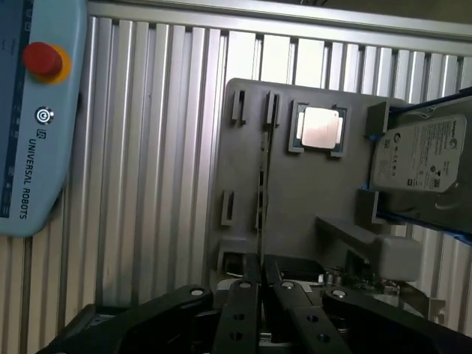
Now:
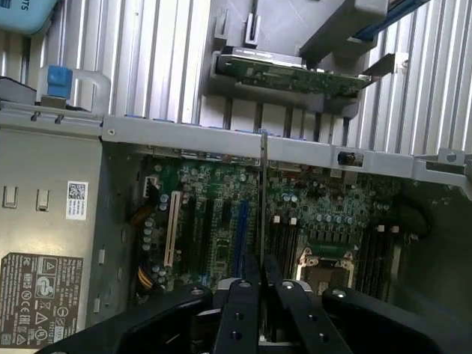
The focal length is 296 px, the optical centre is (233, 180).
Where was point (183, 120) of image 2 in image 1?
hidden
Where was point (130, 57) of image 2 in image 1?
[133, 237]
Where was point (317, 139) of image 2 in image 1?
hidden
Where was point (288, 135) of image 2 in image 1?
hidden
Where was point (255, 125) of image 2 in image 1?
hidden
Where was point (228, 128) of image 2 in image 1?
hidden
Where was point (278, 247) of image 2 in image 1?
out of view
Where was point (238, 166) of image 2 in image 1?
hidden
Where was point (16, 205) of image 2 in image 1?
out of view
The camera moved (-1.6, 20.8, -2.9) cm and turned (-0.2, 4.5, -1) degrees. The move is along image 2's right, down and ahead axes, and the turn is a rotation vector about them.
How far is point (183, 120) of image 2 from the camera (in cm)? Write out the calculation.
Match in image 1: hidden, so can't triangulate
Estimated depth ≈ 36.2 cm
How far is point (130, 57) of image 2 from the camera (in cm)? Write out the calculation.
Match in image 1: (133, 237)
Lens distortion: small
Corrected for the turn = (133, 237) rotated by (0.2, -4.5, 1) degrees = (105, 236)
Disparity in y = 236 - 57 = 179 px
Pixels from centre = 236 - 180 = 56 px
Depth = (focal length · move down - pixels from centre · move ahead) / disparity = (296 · 20.8 - 56 · (-2.9)) / 179 = (6156.8 - (-162.4)) / 179 = 6319.2 / 179 = 35.3 cm
